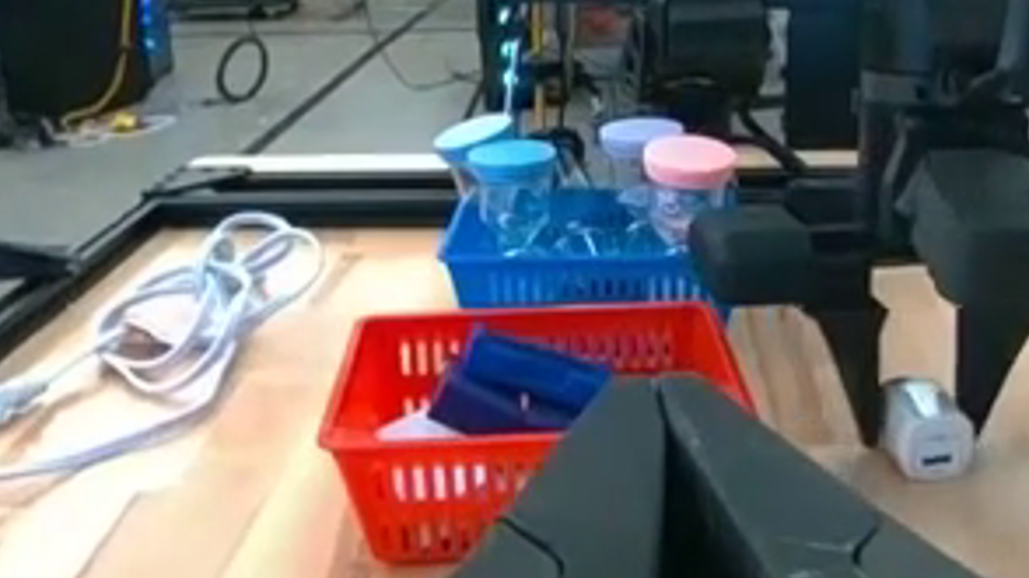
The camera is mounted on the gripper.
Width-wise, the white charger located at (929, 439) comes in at 3 centimeters.
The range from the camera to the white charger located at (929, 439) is 44 centimeters.
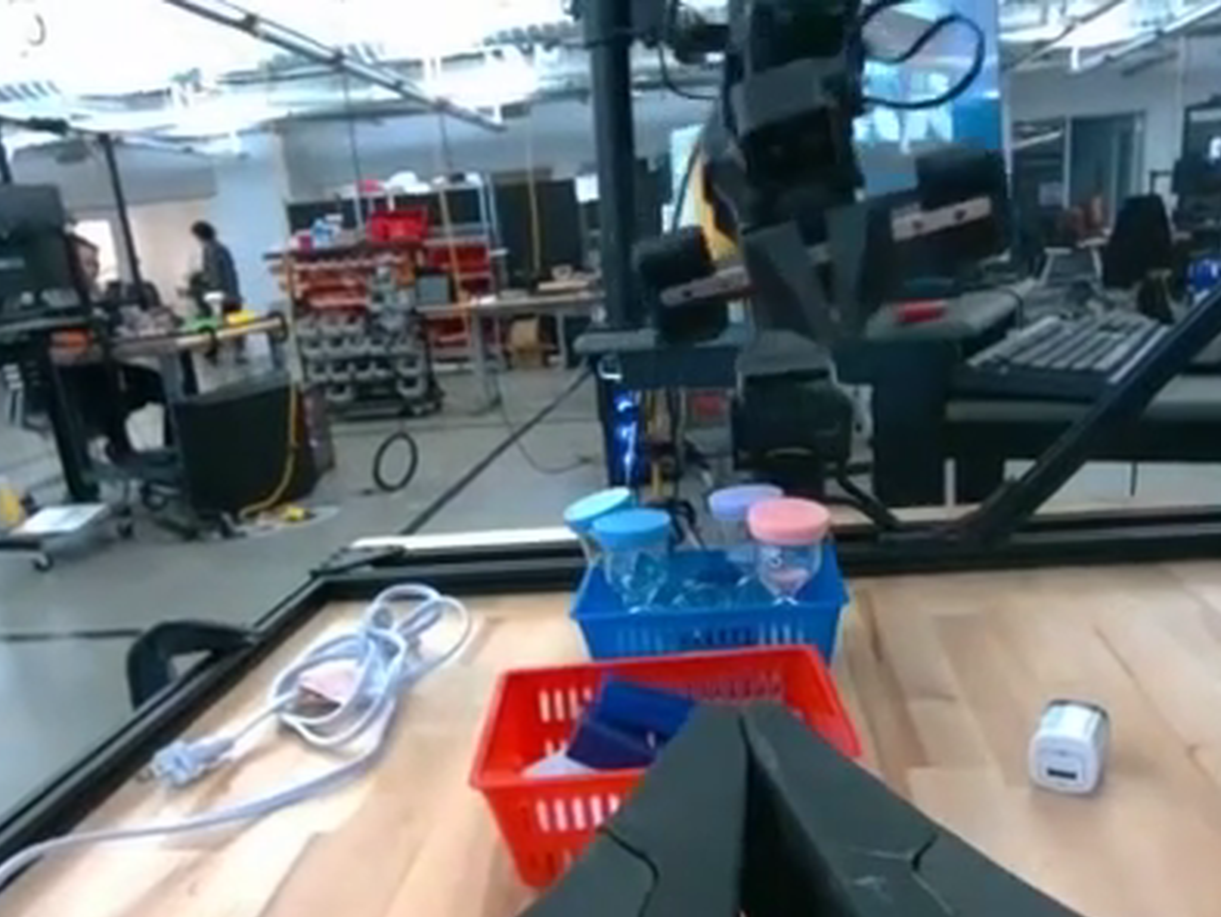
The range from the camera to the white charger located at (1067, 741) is 43 centimeters.
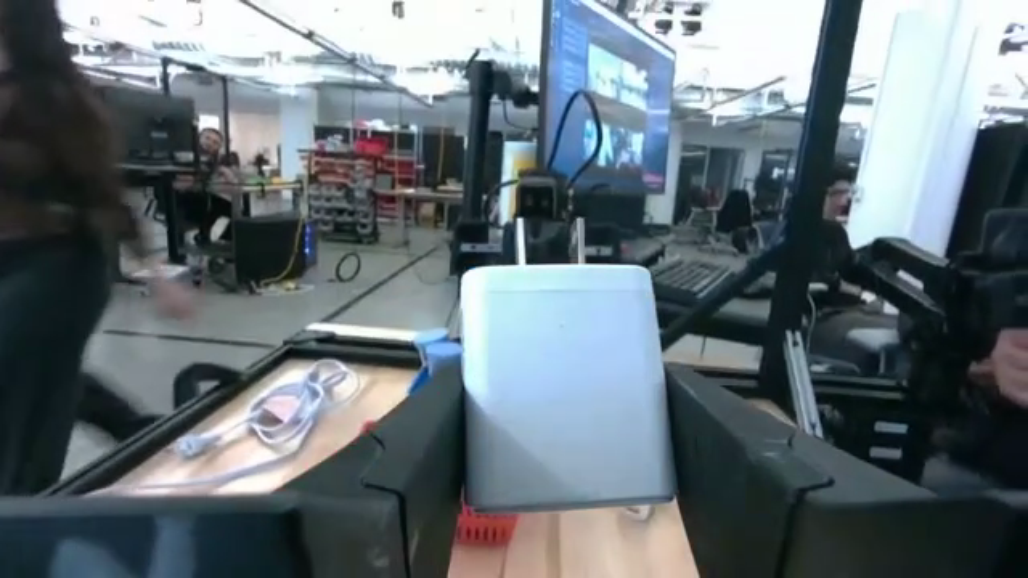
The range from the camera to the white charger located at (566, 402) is 9 centimeters.
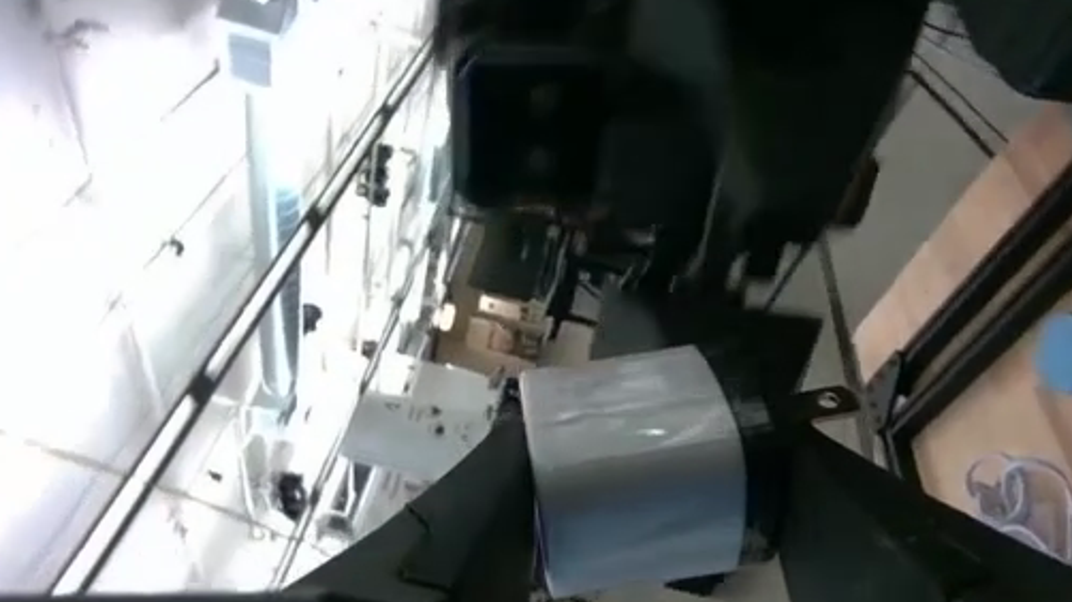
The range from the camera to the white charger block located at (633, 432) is 9 centimeters.
